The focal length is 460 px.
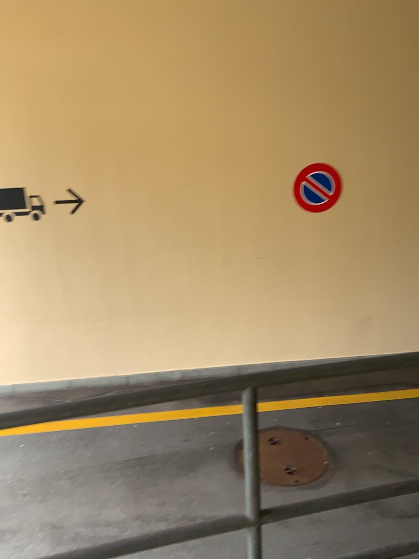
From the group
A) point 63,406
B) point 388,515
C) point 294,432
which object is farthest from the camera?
point 294,432

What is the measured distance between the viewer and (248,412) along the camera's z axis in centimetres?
133

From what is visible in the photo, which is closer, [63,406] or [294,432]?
[63,406]

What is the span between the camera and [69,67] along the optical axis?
172 inches

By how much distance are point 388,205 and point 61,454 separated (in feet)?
13.0

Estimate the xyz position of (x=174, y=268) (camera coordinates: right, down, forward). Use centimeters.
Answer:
(-36, -5, 492)

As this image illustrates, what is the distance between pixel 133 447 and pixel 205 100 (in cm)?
330

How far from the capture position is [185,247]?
4859mm

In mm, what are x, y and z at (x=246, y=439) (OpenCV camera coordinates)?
(114, 496, 1389)

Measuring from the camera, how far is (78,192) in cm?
466

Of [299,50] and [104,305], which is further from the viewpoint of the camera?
[104,305]

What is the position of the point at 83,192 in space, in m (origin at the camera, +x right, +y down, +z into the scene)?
(-1.27, -0.82, 4.67)

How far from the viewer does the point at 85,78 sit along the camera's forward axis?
4395 millimetres

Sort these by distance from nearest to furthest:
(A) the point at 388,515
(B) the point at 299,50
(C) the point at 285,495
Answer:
(A) the point at 388,515 < (C) the point at 285,495 < (B) the point at 299,50

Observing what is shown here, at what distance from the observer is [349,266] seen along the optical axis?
196 inches

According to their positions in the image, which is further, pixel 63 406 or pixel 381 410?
pixel 381 410

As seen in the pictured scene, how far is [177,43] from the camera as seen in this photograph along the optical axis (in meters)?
4.36

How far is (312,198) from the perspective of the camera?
4.76m

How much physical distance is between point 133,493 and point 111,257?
232 centimetres

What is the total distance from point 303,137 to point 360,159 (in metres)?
0.63

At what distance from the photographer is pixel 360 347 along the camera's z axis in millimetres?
4883

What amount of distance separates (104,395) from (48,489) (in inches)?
115

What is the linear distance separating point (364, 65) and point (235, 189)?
1.70 metres
